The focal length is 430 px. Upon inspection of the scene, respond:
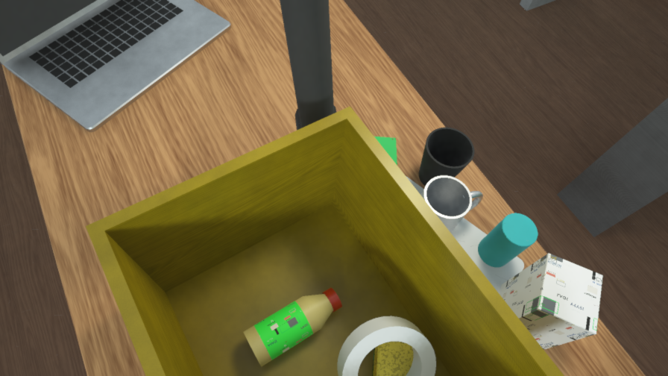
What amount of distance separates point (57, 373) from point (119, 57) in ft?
3.562

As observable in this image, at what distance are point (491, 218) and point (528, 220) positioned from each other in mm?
102

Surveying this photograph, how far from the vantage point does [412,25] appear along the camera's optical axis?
7.298 feet

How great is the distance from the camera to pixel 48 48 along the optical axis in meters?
0.772

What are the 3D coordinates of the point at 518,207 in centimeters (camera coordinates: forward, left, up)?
(174.7, -75.5, -8.1)

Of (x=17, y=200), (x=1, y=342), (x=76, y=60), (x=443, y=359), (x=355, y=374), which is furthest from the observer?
(x=17, y=200)

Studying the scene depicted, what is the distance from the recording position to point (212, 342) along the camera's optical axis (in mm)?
564

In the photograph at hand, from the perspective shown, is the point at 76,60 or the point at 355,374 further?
the point at 76,60

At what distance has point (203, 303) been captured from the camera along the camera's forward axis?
58.7 centimetres

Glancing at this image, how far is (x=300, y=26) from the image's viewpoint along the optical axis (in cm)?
42.5

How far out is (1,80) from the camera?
1843mm

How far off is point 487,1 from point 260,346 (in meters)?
2.409

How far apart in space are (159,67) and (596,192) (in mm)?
1568

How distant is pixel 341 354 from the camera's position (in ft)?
1.581

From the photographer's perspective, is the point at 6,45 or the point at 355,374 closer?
the point at 355,374

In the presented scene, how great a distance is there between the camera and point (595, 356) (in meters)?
0.600

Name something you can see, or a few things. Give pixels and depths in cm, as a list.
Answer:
- box (555,300): 49.1 cm
- bottle (291,325): 53.6 cm
- cylinder (508,240): 57.8 cm
- cup (446,153): 70.4 cm

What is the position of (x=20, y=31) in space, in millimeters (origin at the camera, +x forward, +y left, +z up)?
(754, 554, 276)
